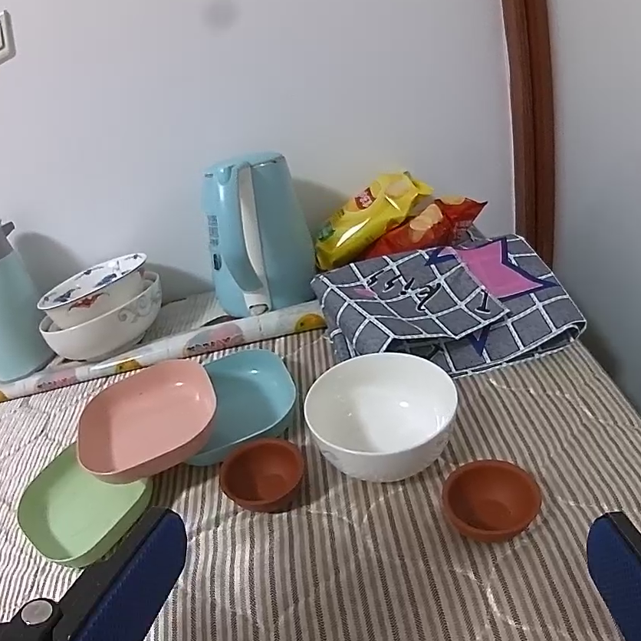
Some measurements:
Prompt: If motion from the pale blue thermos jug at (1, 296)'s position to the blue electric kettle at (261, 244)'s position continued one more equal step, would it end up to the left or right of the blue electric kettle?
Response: Right.

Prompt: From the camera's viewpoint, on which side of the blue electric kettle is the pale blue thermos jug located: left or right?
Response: Left.

